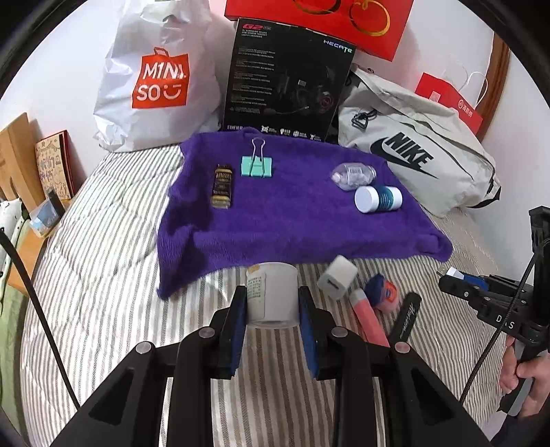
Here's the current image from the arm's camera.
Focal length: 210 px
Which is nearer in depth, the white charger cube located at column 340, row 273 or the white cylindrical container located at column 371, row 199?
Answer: the white charger cube
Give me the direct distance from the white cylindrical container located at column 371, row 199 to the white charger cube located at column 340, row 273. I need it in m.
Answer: approximately 0.129 metres
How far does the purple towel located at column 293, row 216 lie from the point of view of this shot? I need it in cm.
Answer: approximately 24.2 centimetres
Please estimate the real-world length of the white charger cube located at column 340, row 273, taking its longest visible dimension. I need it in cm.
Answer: approximately 3.8 centimetres
